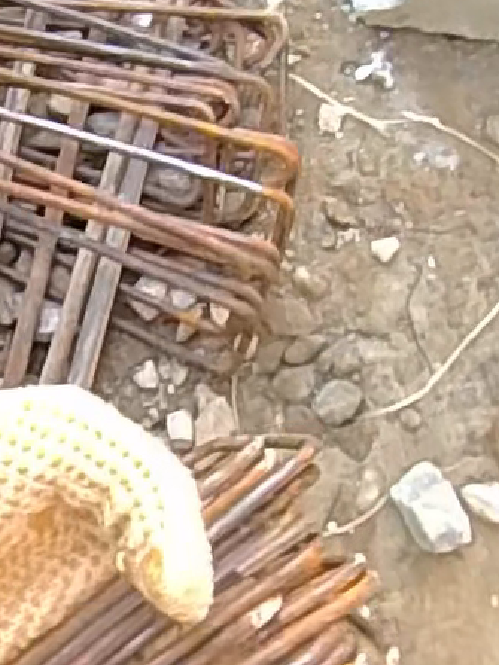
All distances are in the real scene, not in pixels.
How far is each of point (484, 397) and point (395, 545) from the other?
0.075 m

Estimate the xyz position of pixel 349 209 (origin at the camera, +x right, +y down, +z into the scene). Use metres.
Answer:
(0.047, -0.059, 0.440)

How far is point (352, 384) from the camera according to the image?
1.430ft

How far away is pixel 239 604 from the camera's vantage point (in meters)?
0.286

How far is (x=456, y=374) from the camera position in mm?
439

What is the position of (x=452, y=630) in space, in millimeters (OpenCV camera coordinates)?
(84, 121, 434)

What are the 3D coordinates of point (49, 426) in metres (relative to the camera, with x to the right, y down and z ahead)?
(-0.052, 0.023, 0.249)

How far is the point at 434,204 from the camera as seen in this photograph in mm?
443

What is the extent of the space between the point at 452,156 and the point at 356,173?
0.152ft

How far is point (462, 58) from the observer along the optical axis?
1.506 feet

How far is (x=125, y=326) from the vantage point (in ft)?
1.396

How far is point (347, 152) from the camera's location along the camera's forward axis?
1.464 feet

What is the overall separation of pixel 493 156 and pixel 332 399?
14.0cm

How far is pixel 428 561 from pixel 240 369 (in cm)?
11.3

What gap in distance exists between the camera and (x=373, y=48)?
457mm

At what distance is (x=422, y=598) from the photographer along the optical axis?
1.418ft
